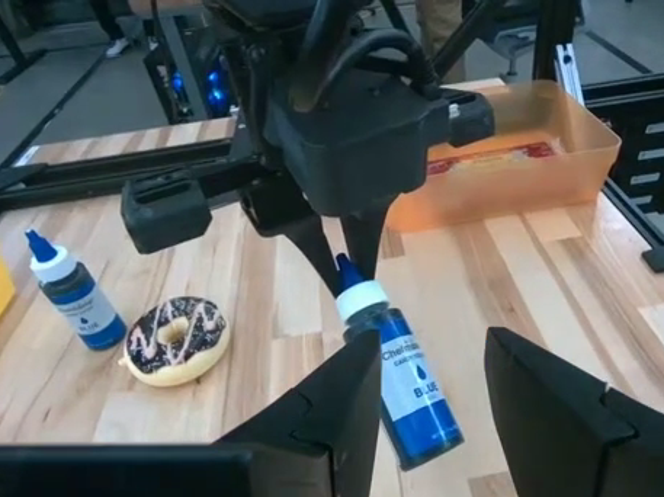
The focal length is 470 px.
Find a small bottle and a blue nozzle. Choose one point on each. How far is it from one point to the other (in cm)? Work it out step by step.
Small bottle: at (67, 282), depth ≈ 36.6 cm
Blue nozzle: at (45, 253), depth ≈ 35.5 cm
Difference in the image plane ≈ 2.4 cm
Depth difference = 36.6 - 35.5 = 1.1 cm
Total distance = √(difference in the image plane² + depth difference²) = √(2.4² + 1.1²) = 2.6 cm
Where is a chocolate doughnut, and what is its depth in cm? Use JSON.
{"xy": [177, 336], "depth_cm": 38.6}
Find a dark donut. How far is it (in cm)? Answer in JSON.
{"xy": [151, 355], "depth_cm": 36.3}
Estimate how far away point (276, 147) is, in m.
0.20
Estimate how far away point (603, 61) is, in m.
3.02
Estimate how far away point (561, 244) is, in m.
0.46
